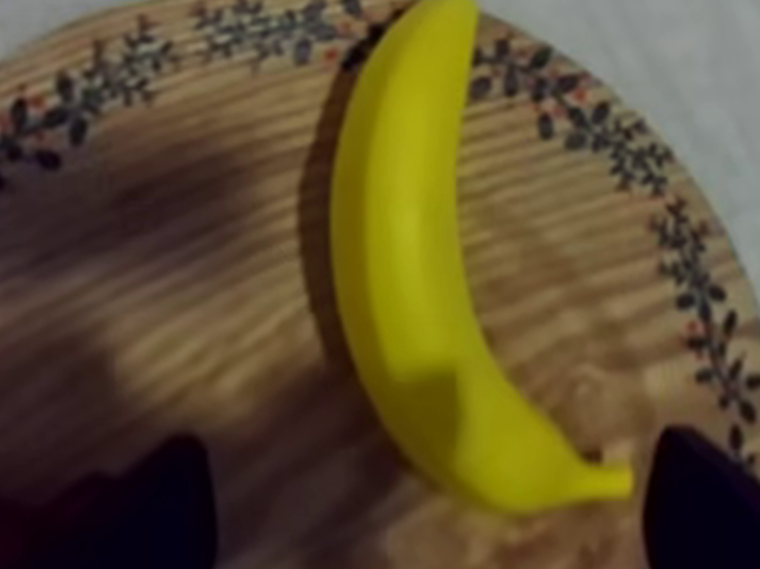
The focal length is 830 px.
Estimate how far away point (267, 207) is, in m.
0.233
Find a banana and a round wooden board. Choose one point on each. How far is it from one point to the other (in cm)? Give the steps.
Banana: at (473, 433), depth ≈ 22.1 cm
Round wooden board: at (71, 307), depth ≈ 21.3 cm
Offset across the image ≈ 11.5 cm
Depth offset = 22.1 − 21.3 = 0.8 cm
Distance = √(offset across the image² + depth offset²) = √(11.5² + 0.8²) = 11.5 cm
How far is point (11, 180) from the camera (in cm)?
20.2
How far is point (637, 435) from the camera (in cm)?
26.2
